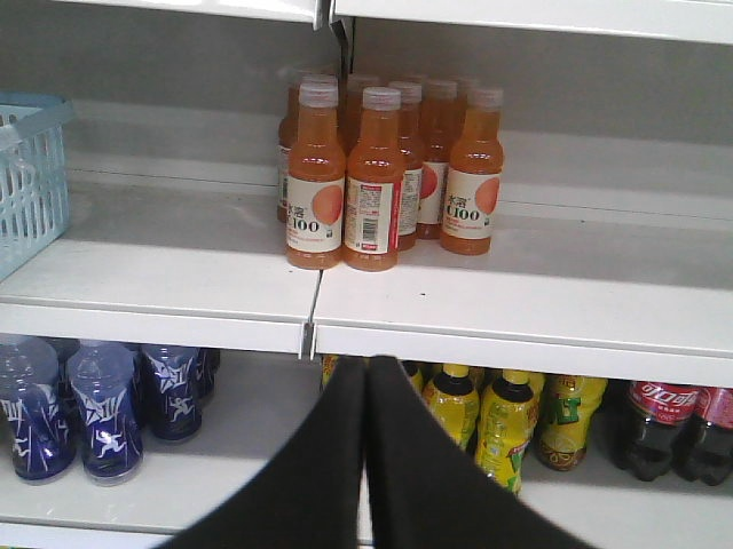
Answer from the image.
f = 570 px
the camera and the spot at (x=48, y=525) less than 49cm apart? no
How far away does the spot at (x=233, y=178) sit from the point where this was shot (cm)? 83.6
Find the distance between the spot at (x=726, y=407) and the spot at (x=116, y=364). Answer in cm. 74.7
